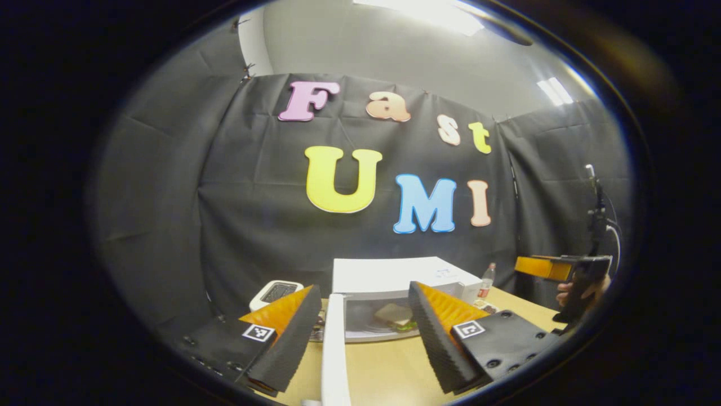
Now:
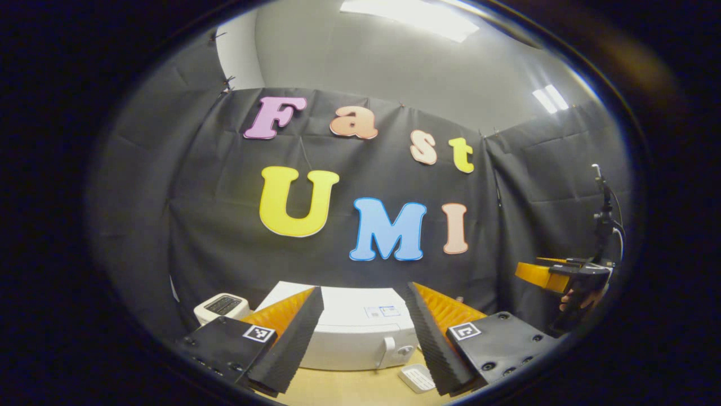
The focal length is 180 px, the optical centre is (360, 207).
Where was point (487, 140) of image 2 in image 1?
[500, 125]
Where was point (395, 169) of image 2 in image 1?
[427, 149]
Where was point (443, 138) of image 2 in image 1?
[463, 122]
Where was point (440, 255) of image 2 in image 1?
[469, 227]
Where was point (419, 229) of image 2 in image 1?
[451, 202]
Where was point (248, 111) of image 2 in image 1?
[278, 95]
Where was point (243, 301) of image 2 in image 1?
[298, 286]
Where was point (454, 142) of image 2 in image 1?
[473, 126]
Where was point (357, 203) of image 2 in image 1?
[398, 179]
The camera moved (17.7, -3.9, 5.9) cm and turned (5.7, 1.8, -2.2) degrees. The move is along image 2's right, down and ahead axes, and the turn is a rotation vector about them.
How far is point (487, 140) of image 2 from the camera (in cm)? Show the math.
In image 1: (500, 125)
Lens distortion: too large to triangulate
Estimated depth ≈ 112.7 cm
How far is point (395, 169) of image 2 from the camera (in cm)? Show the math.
In image 1: (427, 149)
Lens distortion: too large to triangulate
Estimated depth ≈ 89.5 cm
